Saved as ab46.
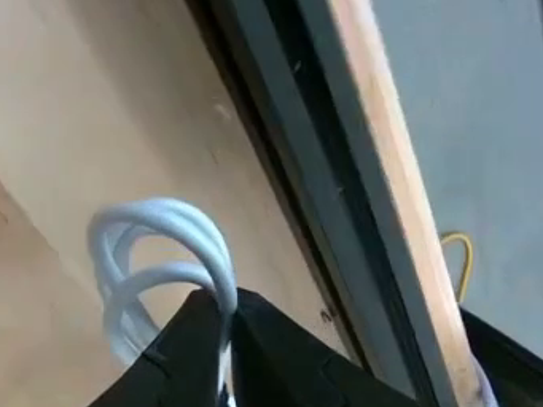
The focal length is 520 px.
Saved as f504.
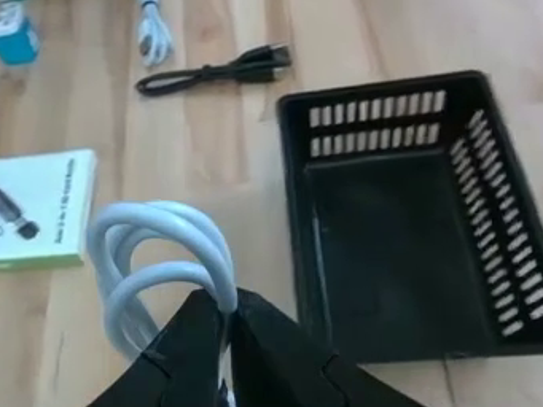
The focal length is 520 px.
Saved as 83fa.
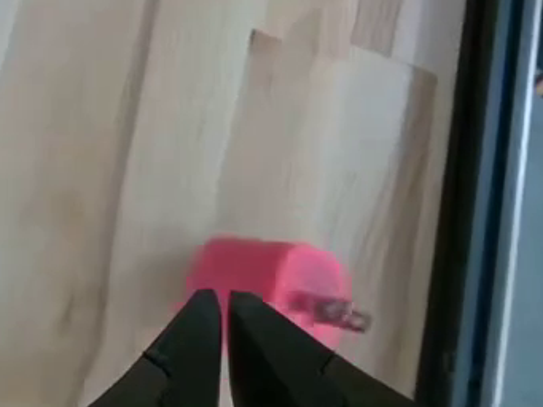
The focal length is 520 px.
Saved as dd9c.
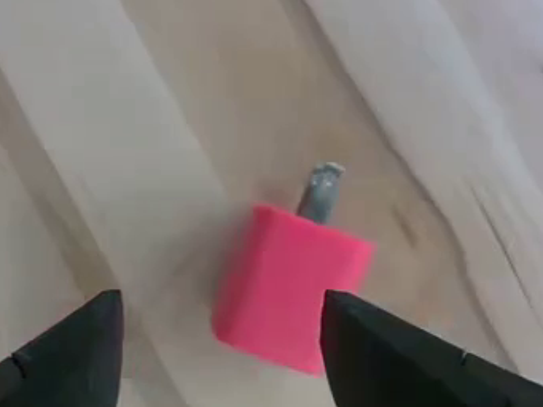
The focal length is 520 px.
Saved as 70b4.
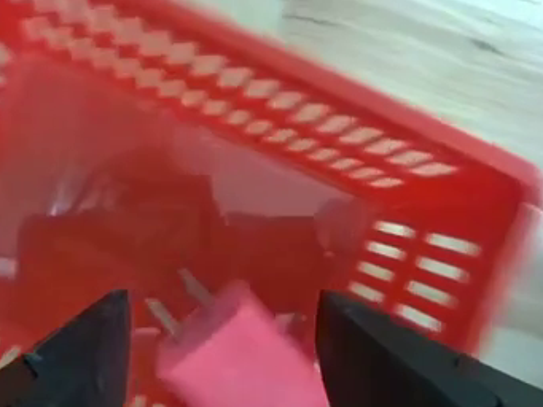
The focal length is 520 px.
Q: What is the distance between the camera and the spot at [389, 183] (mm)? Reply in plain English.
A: From where the picture was taken, the spot at [389, 183] is about 160 mm away.
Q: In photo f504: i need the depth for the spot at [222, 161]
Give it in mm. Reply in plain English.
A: The camera depth at the spot at [222, 161] is 353 mm.
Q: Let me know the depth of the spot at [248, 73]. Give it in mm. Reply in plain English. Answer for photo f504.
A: The distance between the lens and the spot at [248, 73] is 381 mm.
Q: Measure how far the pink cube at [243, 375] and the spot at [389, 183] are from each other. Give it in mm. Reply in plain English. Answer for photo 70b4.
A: Measured point to point, the pink cube at [243, 375] and the spot at [389, 183] are 70 mm apart.
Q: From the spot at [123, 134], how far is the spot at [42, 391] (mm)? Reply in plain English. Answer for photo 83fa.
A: The 3D distance between the spot at [123, 134] and the spot at [42, 391] comes to 95 mm.
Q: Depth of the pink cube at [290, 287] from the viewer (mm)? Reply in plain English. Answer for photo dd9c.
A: From where the picture was taken, the pink cube at [290, 287] is about 148 mm away.
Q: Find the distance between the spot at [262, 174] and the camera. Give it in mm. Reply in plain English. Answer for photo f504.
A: As far as I can tell, the spot at [262, 174] is 345 mm from the camera.
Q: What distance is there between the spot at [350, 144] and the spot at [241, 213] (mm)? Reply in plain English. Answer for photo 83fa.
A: distance from the spot at [350, 144] to the spot at [241, 213] is roughly 57 mm
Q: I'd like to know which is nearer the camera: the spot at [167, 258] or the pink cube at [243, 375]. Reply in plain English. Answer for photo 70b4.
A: Out of the spot at [167, 258] and the pink cube at [243, 375], closest to the camera is the pink cube at [243, 375].
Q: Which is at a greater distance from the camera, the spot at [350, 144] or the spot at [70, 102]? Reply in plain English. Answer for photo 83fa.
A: Comparing the spot at [350, 144] with the spot at [70, 102], the object at greater depth is the spot at [350, 144].
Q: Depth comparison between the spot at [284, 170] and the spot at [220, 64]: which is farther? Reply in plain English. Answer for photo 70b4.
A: Between the spot at [284, 170] and the spot at [220, 64], the object deeper in the scene is the spot at [284, 170].
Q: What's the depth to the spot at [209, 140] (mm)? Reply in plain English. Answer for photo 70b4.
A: The camera's distance to the spot at [209, 140] comes out to 167 mm.
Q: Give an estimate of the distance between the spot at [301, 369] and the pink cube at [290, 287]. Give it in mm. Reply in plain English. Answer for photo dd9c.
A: Measured point to point, the spot at [301, 369] and the pink cube at [290, 287] are 24 mm apart.
